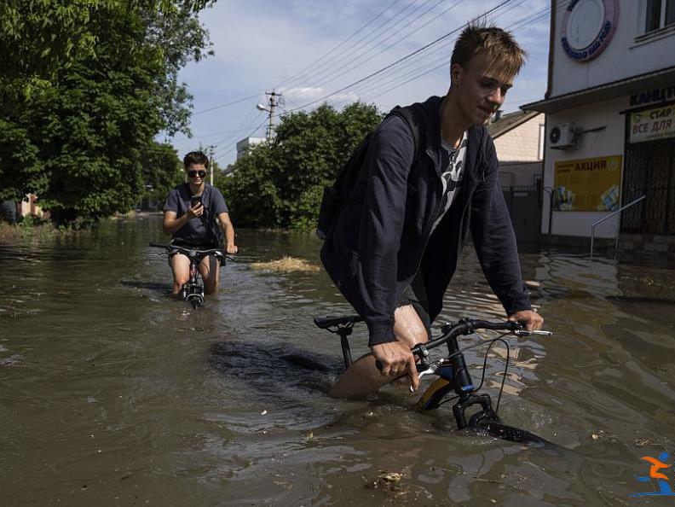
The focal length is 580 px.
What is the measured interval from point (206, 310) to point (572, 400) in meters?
4.34

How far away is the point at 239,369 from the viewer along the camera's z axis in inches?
171

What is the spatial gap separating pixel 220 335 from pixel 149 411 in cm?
209

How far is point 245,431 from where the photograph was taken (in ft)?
10.1

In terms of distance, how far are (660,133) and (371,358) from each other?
15.8m

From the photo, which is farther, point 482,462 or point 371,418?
point 371,418

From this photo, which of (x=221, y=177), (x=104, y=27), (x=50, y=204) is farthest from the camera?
(x=221, y=177)

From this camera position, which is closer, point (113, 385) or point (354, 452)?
point (354, 452)

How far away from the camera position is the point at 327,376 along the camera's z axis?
420cm

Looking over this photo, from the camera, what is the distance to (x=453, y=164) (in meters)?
2.94

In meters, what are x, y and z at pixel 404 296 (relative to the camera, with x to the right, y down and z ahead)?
(0.37, 0.24, 3.26)

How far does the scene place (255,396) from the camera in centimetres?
372

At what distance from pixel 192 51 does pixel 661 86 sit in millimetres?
24417

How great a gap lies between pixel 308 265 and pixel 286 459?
9.19 meters

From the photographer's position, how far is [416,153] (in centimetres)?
274

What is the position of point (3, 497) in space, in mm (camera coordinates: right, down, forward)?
(-1308, 954, 2299)

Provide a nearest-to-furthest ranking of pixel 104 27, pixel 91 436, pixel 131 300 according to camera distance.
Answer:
pixel 91 436, pixel 131 300, pixel 104 27

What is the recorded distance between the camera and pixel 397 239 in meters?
2.57

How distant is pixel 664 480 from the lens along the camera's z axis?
8.29ft

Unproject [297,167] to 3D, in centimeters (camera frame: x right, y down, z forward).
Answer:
(-232, -490, 3340)

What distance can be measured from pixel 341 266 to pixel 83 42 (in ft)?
24.5

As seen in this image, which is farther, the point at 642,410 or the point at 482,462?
the point at 642,410

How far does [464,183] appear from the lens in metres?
3.02
